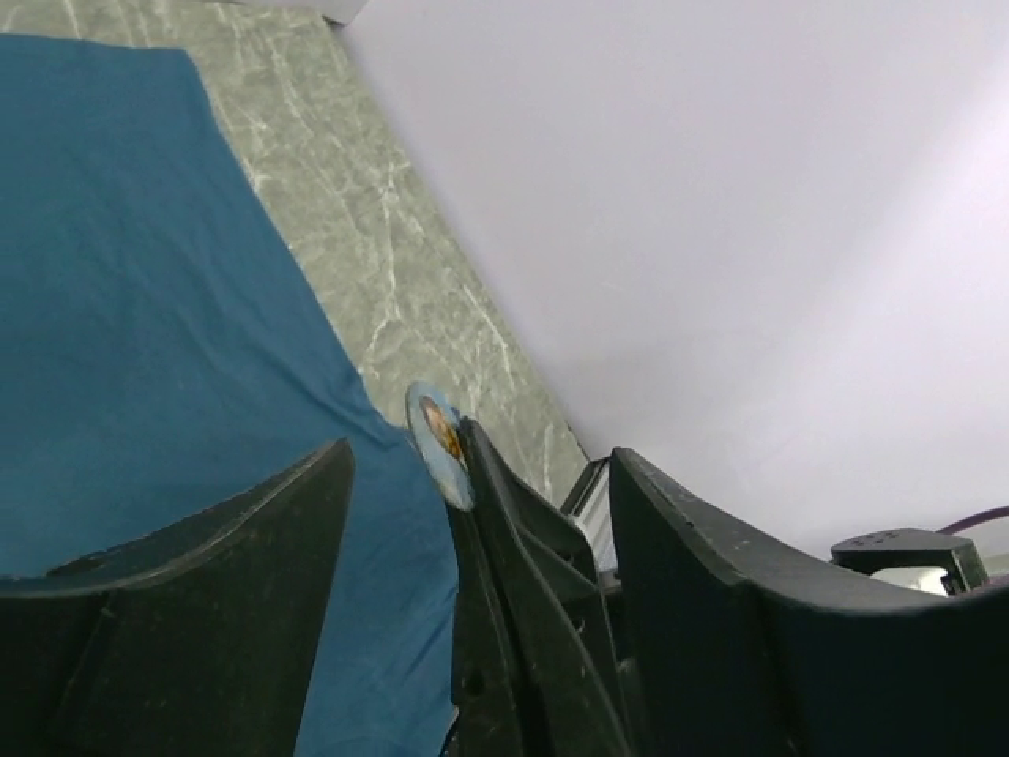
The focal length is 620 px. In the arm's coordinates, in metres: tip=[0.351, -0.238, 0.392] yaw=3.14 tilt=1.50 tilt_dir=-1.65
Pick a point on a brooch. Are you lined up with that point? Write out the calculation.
Brooch: pixel (437, 443)
Spot straight below the gripper: (40, 643)
Offset right in the image ~ 0.013 m
Offset up in the image ~ 0.019 m
Image right, in the arm's axes = (cos(yaw), sin(yaw)) = (cos(3.14), sin(3.14)) = (-1.000, 0.002)
Image up, in the arm's axes = (-sin(yaw), cos(yaw)) = (-0.002, -1.000)
Move = offset right * image right + offset up * image up = 0.013 * (-1.000, 0.002) + 0.019 * (-0.002, -1.000) = (-0.013, -0.019) m
New position = tip + move = (0.351, -0.238) + (-0.013, -0.019) = (0.338, -0.257) m
Length of the move = sqrt((-0.013)**2 + (-0.019)**2) = 0.023 m
Lined up (within 0.02 m)? 0.023 >= 0.02, so no
